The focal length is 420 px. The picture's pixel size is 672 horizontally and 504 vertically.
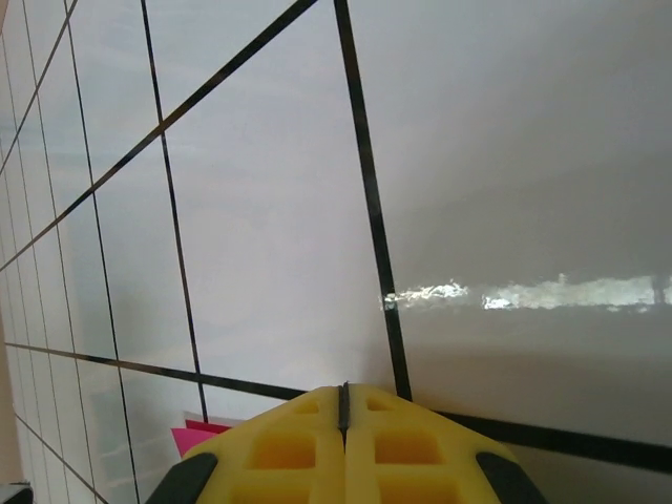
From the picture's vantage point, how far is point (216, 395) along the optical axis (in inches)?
6.02

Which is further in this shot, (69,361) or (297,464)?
(69,361)

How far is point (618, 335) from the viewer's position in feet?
0.203

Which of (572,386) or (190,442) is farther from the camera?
(190,442)

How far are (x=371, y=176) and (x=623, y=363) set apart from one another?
2.27 inches

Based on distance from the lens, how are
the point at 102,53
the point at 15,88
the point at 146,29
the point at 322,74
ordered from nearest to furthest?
the point at 322,74, the point at 146,29, the point at 102,53, the point at 15,88

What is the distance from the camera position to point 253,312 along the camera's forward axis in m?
0.130

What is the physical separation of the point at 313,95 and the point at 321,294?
0.050 m

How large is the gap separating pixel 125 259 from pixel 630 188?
21.0cm

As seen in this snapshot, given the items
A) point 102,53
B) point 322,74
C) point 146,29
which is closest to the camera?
point 322,74

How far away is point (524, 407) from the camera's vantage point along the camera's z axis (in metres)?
0.073

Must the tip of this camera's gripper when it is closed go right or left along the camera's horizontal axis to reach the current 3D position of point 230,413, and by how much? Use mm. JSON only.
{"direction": "left", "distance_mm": 40}

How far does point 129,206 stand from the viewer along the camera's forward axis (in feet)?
0.643

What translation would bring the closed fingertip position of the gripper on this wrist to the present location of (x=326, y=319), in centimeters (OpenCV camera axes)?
(-0.5, -1.8, 1.4)

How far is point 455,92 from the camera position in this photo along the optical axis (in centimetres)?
7.6

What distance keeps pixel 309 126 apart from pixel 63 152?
0.243 metres

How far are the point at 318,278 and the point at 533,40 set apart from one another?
0.224ft

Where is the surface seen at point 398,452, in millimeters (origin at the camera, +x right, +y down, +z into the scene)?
(11, 34, 72)

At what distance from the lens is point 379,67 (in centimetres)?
8.8

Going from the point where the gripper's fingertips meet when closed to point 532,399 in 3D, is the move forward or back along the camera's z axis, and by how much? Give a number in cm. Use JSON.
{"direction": "back", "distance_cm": 2.1}

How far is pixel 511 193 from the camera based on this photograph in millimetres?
71

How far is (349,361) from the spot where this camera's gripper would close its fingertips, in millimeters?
13

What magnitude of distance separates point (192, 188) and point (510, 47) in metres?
0.116

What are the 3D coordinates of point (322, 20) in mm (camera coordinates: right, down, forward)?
(-3, -56, 98)

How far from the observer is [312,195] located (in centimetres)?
10.6

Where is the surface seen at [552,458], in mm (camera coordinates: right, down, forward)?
(37, 35, 70)
